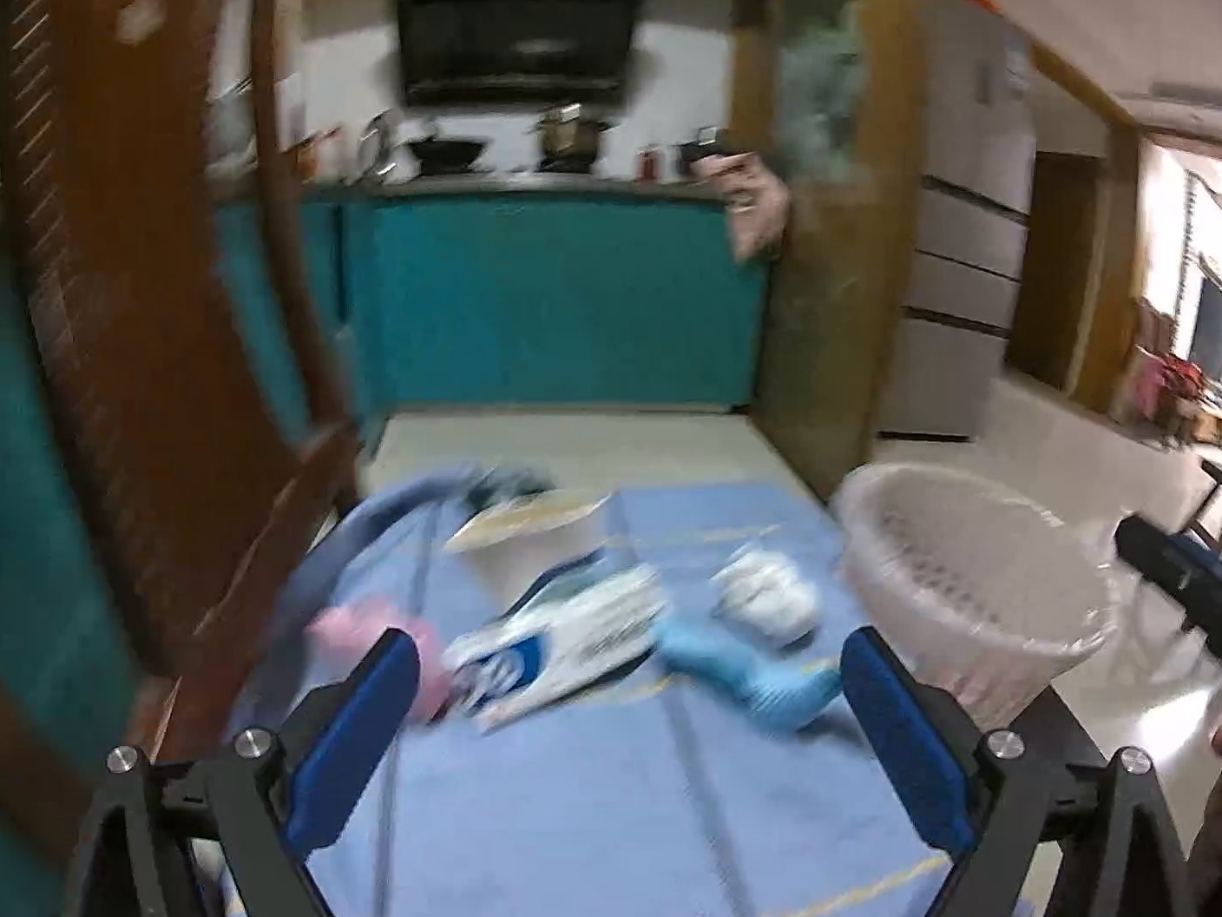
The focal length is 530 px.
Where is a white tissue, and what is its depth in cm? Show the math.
Position in the image: (766, 594)
Endpoints: (750, 626), (789, 559)
Apparent span = √((789 − 750)² + (626 − 559)²) = 78 px
Physical span ≈ 5.2 cm
Depth = focal length × physical span ÷ apparent span = 530 × 5.2 ÷ 78 = 35.3 cm
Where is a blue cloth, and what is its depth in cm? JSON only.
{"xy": [631, 865], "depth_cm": 20.7}
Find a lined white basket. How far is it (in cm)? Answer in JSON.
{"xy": [978, 586], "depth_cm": 48.8}
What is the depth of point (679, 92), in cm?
174.0
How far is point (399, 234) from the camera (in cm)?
142.8
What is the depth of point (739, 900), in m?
0.188
